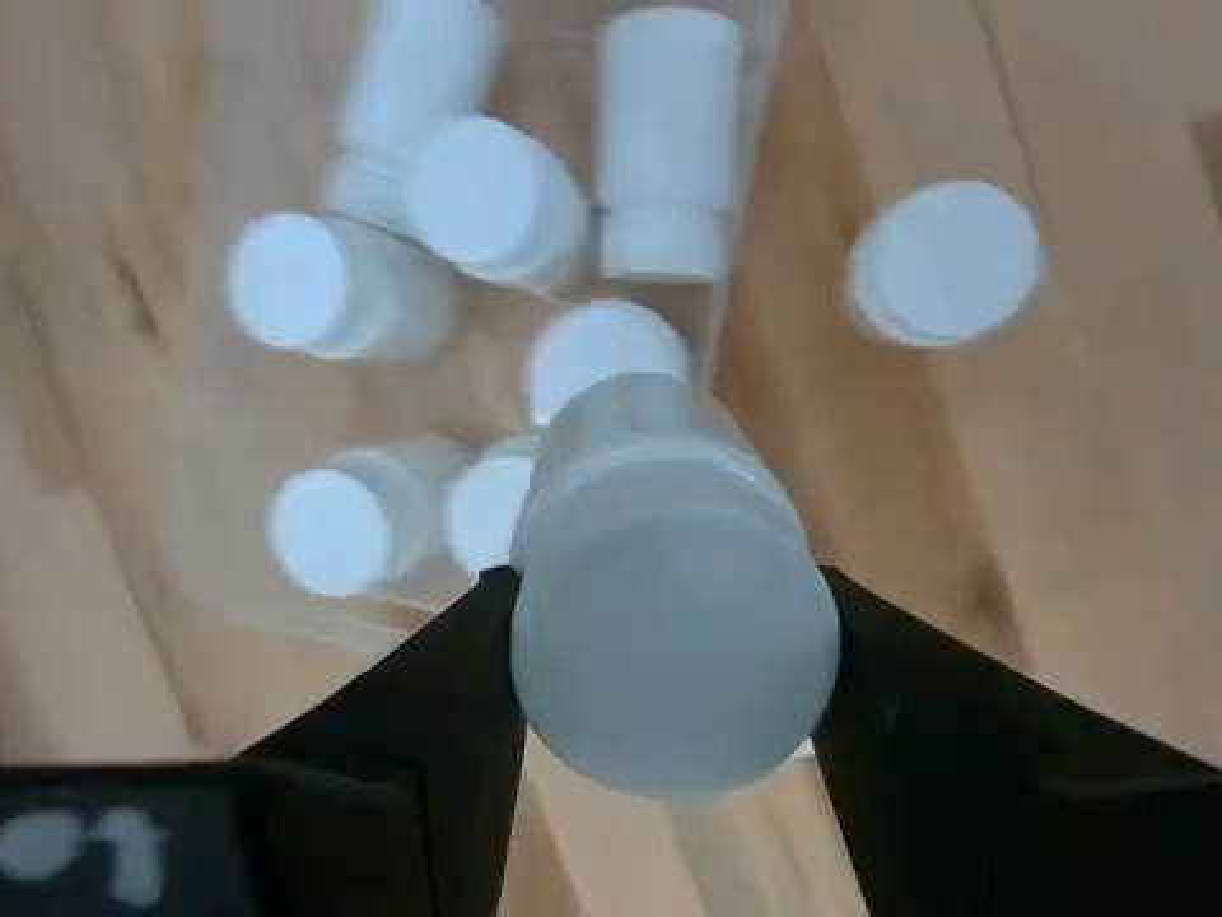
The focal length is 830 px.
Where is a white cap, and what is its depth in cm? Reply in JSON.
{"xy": [950, 250], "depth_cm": 18.8}
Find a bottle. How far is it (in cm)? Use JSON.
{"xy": [339, 294], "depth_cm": 21.2}
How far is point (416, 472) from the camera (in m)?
0.236
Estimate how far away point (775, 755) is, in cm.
9.1
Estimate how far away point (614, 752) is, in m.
0.090
